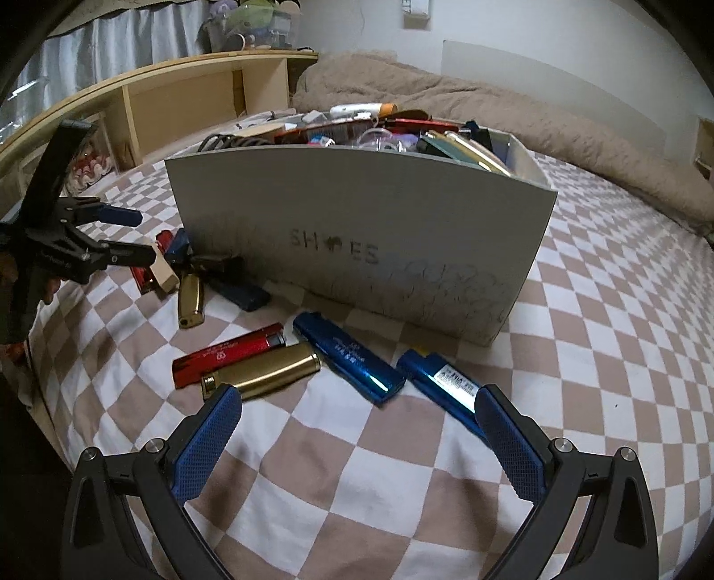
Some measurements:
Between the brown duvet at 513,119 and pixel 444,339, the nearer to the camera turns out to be pixel 444,339.
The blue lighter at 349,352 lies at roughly 6.2 inches from the camera.
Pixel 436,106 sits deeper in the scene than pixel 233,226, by 21.4 inches.
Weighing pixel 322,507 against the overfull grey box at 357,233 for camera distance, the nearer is pixel 322,507.
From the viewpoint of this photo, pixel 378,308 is 7.6 inches away.
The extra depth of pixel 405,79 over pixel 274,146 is 23.9 inches.
